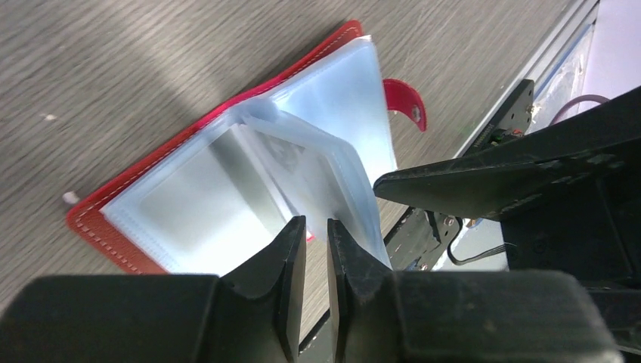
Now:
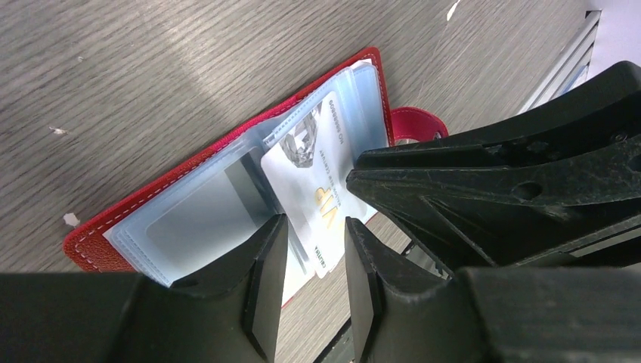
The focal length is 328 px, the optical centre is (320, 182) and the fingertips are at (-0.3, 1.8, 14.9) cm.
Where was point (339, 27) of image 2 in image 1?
[315, 2]
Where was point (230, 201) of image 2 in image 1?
[216, 175]
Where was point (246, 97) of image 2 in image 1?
[226, 77]
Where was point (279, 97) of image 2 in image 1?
[259, 74]
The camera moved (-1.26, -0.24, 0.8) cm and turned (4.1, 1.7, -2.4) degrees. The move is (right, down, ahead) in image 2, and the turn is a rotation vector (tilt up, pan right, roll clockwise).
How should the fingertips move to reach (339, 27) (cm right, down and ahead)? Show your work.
Same point in image 1: (315, 2)
Lens distortion: small
Without the rotation = (315, 2) rotated by (-4.1, -1.7, 2.4) degrees = (312, 31)
Disparity in x = 312 − 339 = -27 px
Pixels from centre = 312 − 320 = -8 px
Depth = (focal length × move right − pixels from centre × move ahead) / disparity = (328 × (-1.26) − (-8) × 0.8) / (-27) = (-413.28 − (-6.4)) / (-27) = -406.88 / (-27) = 15.1 cm
Right of the camera = (x − centre x) × depth / focal length = (339 − 320) × 15.1 / 328 = 0.9 cm
Down from the camera = (y − centre y) × depth / focal length = (27 − 182) × 15.1 / 328 = -7.1 cm
From the fingertips = (right, down, depth) − fingertips = (0.9, -7.1, 15.1) − (-0.3, 1.8, 14.9) = (1.2, -8.9, 0.2) cm
Would closing now pinch that exact spot? no
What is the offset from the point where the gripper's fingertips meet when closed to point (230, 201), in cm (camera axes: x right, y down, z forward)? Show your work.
Same point in image 1: (216, 175)
Lens distortion: small
Without the rotation = (216, 175) rotated by (-4.1, -1.7, 2.4) degrees = (205, 194)
Disparity in x = 205 − 230 = -25 px
Pixels from centre = 205 − 320 = -115 px
Depth = (focal length × move right − pixels from centre × move ahead) / disparity = (328 × (-1.26) − (-115) × 0.8) / (-25) = (-413.28 − (-92)) / (-25) = -321.28 / (-25) = 12.9 cm
Right of the camera = (x − centre x) × depth / focal length = (230 − 320) × 12.9 / 328 = -3.5 cm
Down from the camera = (y − centre y) × depth / focal length = (201 − 182) × 12.9 / 328 = 0.7 cm
From the fingertips = (right, down, depth) − fingertips = (-3.5, 0.7, 12.9) − (-0.3, 1.8, 14.9) = (-3.2, -1.1, -2.0) cm
Would closing now pinch that exact spot? no
